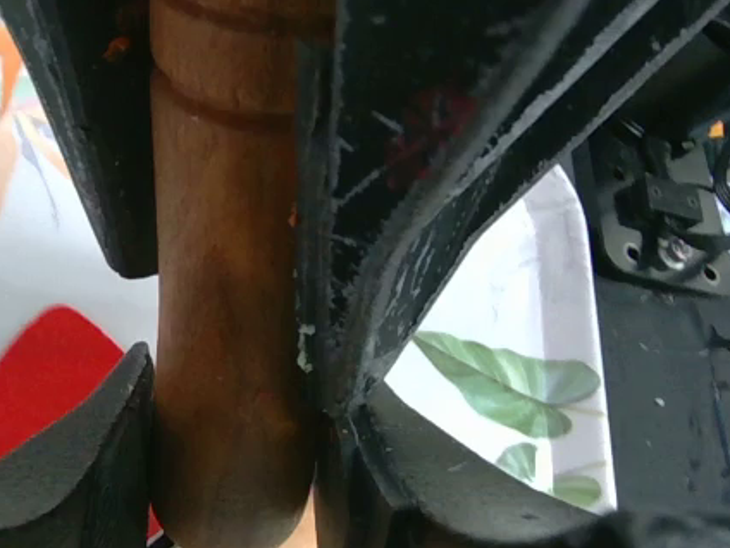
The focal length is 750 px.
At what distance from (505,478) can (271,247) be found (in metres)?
0.038

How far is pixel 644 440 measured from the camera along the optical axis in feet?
0.983

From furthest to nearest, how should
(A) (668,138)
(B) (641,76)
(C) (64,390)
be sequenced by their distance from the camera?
(A) (668,138) → (C) (64,390) → (B) (641,76)

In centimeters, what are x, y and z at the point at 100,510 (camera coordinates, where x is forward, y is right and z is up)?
(7.4, -2.7, -2.5)

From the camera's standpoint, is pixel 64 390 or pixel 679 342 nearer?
pixel 64 390

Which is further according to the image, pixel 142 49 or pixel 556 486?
pixel 556 486

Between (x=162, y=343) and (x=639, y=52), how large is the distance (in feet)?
0.236

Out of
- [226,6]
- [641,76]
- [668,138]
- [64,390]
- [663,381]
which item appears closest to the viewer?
[226,6]

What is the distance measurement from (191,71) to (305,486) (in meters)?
0.074

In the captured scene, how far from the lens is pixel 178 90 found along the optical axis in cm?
8.0

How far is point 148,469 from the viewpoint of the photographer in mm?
119

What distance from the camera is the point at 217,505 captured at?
0.375ft

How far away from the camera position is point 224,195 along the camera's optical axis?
85 mm

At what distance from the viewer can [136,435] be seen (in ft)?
0.333

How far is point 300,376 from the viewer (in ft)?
0.347

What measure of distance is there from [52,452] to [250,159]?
0.137 ft

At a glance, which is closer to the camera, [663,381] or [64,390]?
[64,390]

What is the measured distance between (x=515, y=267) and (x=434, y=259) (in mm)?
221

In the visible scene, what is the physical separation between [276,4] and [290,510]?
83mm

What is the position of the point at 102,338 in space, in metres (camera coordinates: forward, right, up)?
(0.217, -0.080, -0.020)

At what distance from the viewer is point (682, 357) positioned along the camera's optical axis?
0.326 metres

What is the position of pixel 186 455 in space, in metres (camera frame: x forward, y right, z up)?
(0.111, -0.027, -0.028)

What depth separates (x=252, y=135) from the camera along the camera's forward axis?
0.262ft
